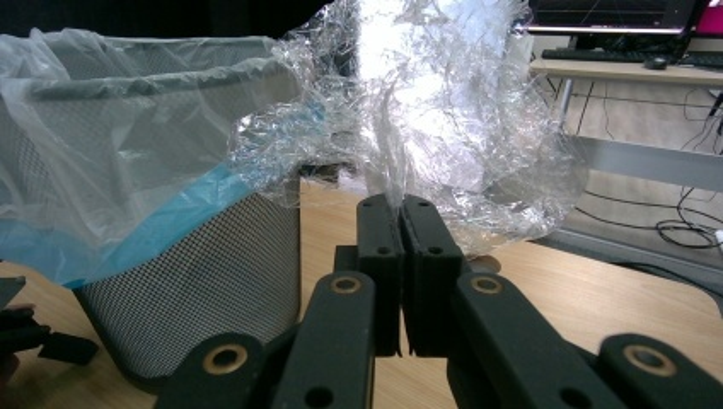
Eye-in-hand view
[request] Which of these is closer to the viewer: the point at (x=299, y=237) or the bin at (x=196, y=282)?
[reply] The bin at (x=196, y=282).
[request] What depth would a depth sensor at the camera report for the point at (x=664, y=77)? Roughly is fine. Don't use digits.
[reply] One hundred fifteen centimetres.
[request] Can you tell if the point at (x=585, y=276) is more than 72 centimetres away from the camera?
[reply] Nope.
